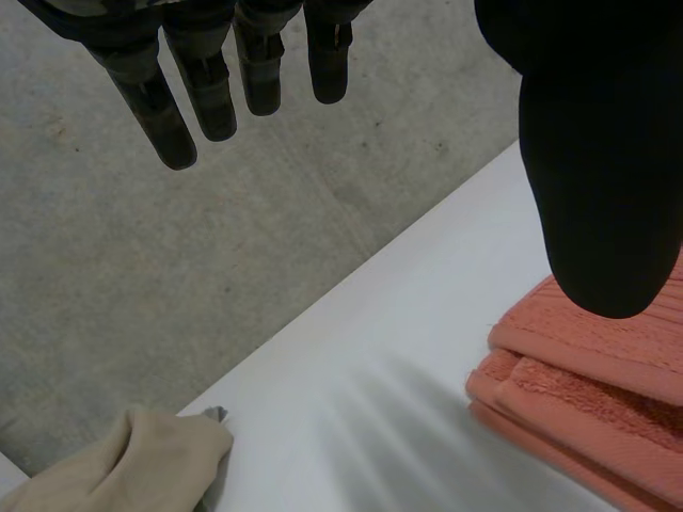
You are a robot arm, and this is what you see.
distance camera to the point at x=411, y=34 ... 680 mm
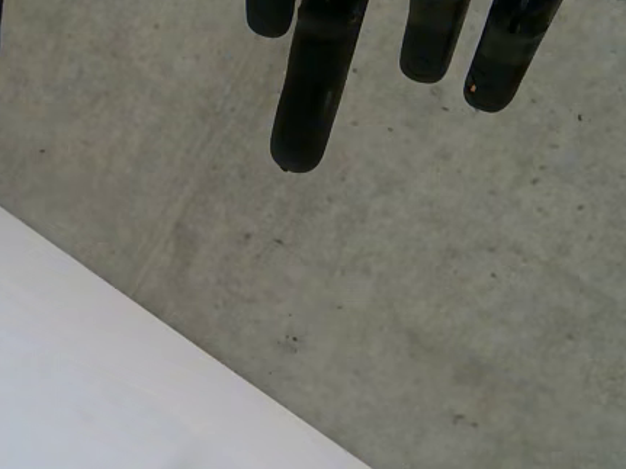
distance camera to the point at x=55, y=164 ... 739 mm
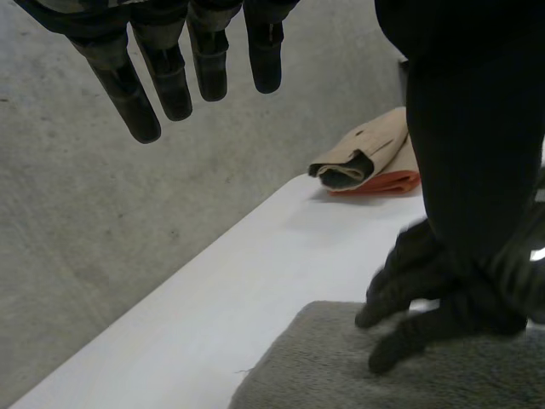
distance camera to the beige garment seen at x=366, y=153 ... 553 mm
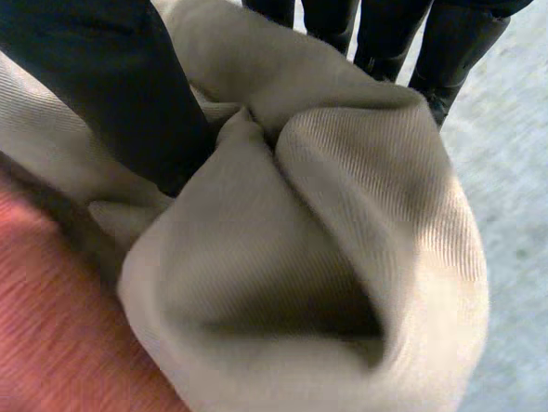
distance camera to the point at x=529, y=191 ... 438 mm
